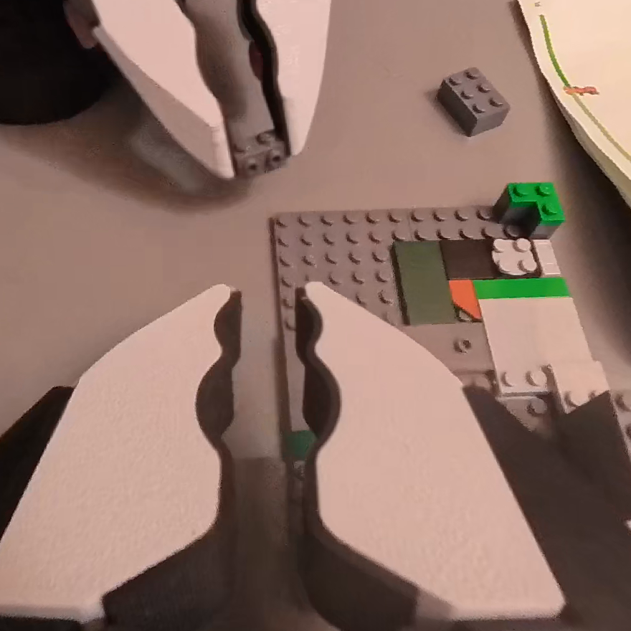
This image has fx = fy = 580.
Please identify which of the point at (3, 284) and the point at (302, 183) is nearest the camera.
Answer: point at (3, 284)
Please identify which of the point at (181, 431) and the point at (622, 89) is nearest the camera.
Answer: point at (181, 431)
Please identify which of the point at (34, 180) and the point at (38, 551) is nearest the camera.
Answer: point at (38, 551)
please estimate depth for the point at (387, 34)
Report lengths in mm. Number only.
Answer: 259
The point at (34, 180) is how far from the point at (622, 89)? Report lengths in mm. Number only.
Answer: 236
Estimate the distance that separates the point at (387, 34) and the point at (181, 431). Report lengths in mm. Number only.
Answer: 230
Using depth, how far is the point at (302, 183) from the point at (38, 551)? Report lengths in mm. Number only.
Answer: 173
